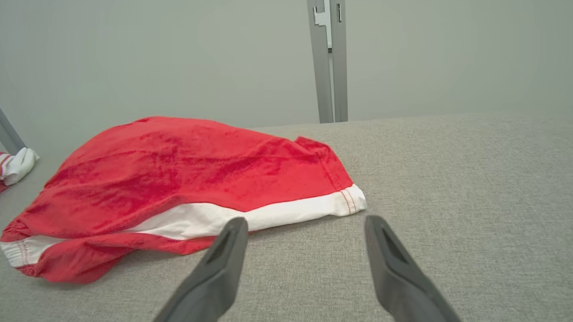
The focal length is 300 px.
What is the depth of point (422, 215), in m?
0.25
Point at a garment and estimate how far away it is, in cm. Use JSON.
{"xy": [172, 174], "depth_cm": 28.0}
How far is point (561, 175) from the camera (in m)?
0.28
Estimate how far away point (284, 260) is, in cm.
23.6
